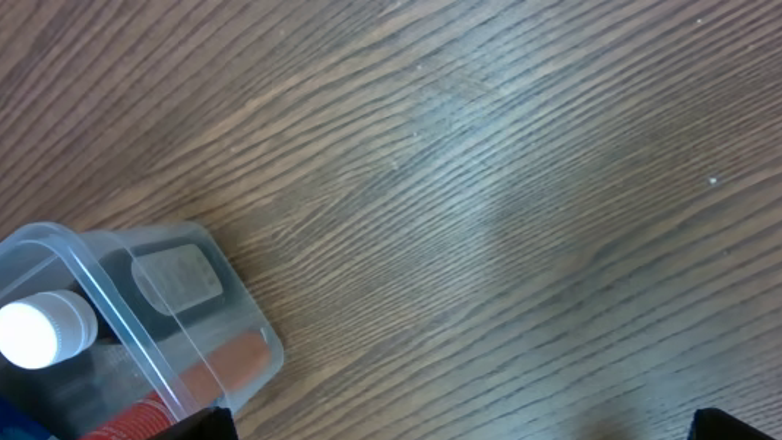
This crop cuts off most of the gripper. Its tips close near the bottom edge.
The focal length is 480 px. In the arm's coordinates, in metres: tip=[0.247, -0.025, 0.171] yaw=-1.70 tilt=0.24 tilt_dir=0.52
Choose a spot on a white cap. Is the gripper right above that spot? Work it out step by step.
White cap: pixel (44, 326)
Going straight down, the gripper lands at: (503, 247)
Offset right in the image ≈ -0.183 m
Offset up in the image ≈ -0.016 m
Image right, in the arm's axes = (cos(yaw), sin(yaw)) = (cos(-1.70), sin(-1.70)) = (-0.129, -0.992)
Image up, in the arm's axes = (-sin(yaw), cos(yaw)) = (0.992, -0.129)
Move = offset right × image right + offset up × image up = -0.183 × (-0.129, -0.992) + (-0.016) × (0.992, -0.129) = (0.008, 0.184) m
Target = tip + move = (0.247, -0.025) + (0.008, 0.184) = (0.255, 0.159) m
Length of the move = √(0.008² + 0.184²) = 0.184 m
Lined up (within 0.02 m)? 0.184 ≥ 0.02, so no
